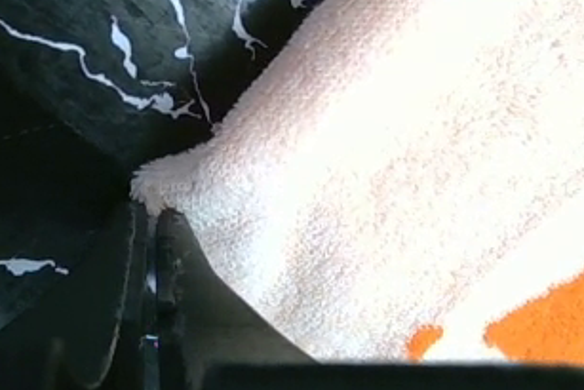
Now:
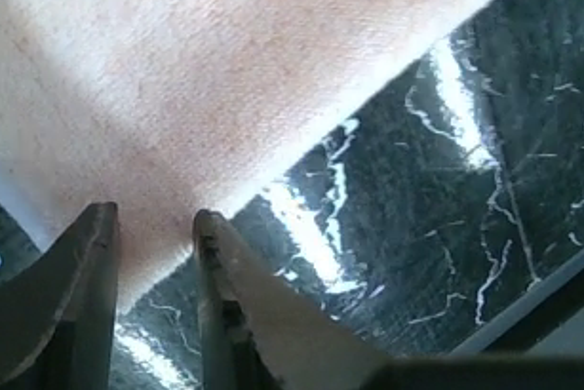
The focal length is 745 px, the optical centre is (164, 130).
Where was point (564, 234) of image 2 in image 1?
out of view
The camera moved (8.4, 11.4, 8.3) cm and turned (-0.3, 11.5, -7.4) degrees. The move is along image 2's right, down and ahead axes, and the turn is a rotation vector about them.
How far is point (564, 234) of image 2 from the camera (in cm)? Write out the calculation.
Match in image 1: out of view, so can't triangulate
Depth by eye ≈ 28.8 cm
